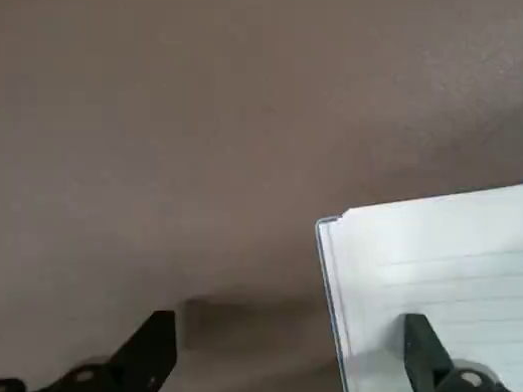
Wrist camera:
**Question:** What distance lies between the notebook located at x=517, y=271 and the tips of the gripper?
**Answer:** Distance from the claw tips to the notebook located at x=517, y=271 is estimated at 8.7 centimeters.

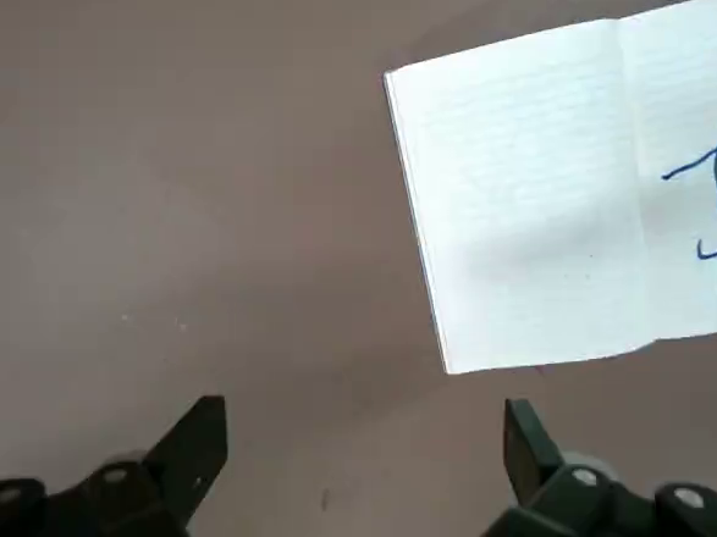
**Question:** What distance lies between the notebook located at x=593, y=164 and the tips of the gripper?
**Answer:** Distance from the claw tips to the notebook located at x=593, y=164 is estimated at 22.4 centimeters.

